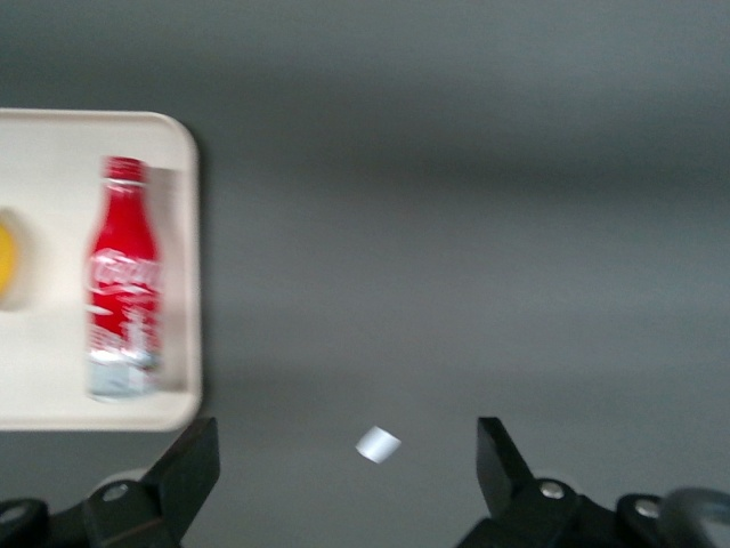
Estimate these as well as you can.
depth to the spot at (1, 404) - 37.7 cm
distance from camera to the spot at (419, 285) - 38.9 cm
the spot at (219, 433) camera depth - 38.9 cm
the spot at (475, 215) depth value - 38.8 cm
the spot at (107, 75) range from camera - 36.6 cm
